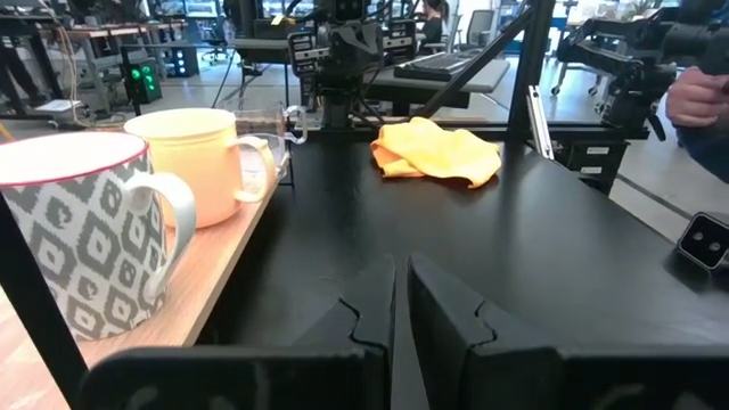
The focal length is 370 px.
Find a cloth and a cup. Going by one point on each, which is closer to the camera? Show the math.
Cloth: pixel (418, 149), depth ≈ 57.7 cm
Cup: pixel (82, 187), depth ≈ 15.1 cm
Compare the depths: 15.1 < 57.7
Closer to the camera: cup
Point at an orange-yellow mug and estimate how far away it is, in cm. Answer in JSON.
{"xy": [196, 144], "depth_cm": 27.1}
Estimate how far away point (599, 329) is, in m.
0.29
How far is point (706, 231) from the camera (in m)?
0.36
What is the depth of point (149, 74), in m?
4.46
